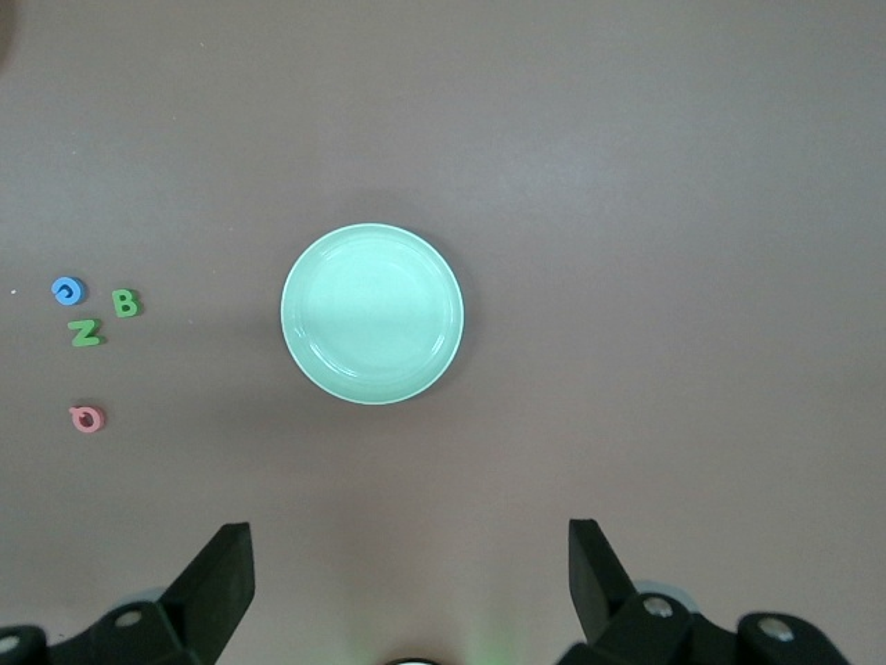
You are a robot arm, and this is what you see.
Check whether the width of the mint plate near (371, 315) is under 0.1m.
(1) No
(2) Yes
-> (1) No
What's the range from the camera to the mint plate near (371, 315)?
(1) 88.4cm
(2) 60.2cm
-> (2) 60.2cm
